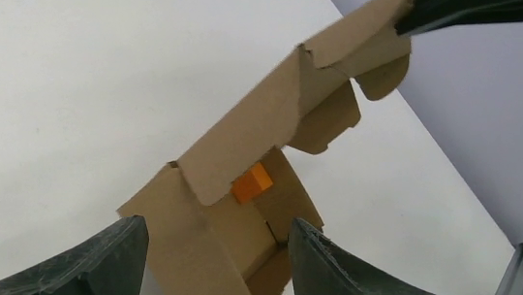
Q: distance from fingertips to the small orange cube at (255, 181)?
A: approximately 19.3 cm
